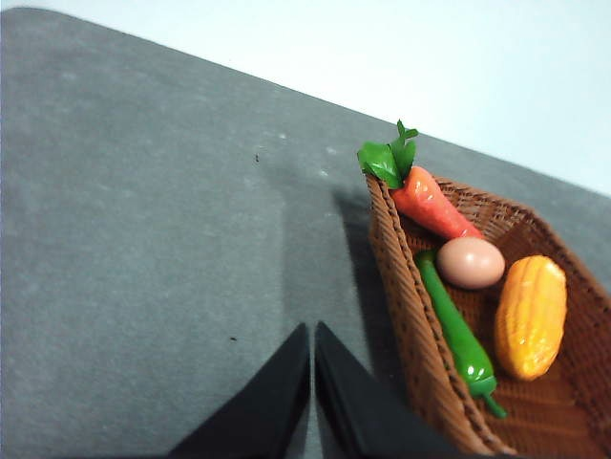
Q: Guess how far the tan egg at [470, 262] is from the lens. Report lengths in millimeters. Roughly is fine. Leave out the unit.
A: 358
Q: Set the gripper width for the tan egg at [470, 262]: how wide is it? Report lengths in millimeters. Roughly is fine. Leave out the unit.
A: 57
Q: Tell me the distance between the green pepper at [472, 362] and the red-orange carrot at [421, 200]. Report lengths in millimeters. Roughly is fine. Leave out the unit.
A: 158
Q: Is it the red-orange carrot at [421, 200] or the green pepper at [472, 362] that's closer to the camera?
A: green pepper
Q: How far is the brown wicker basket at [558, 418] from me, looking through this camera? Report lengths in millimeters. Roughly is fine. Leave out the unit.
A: 295
